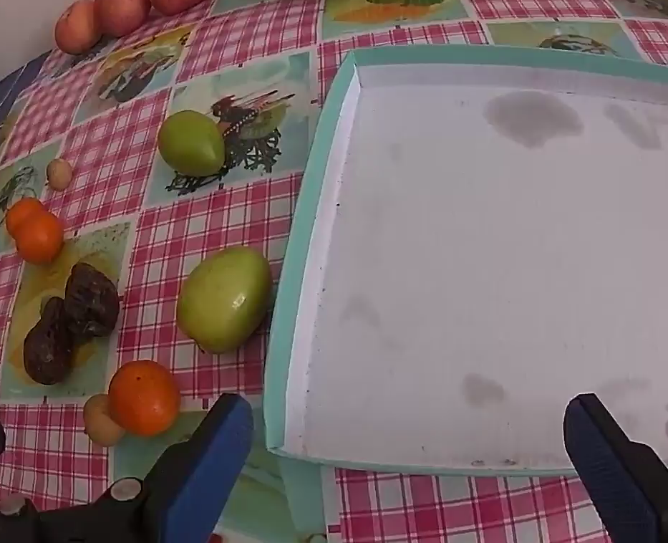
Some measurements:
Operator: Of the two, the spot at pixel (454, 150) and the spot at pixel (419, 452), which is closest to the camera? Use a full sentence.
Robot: Of the spot at pixel (454, 150) and the spot at pixel (419, 452), nearest the camera position is the spot at pixel (419, 452).
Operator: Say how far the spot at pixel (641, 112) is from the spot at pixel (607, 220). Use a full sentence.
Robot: The distance separating the spot at pixel (641, 112) and the spot at pixel (607, 220) is roughly 101 mm.
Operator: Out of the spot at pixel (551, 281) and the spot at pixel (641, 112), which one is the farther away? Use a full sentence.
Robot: Between the spot at pixel (551, 281) and the spot at pixel (641, 112), the greater distance from the camera belongs to the spot at pixel (641, 112).
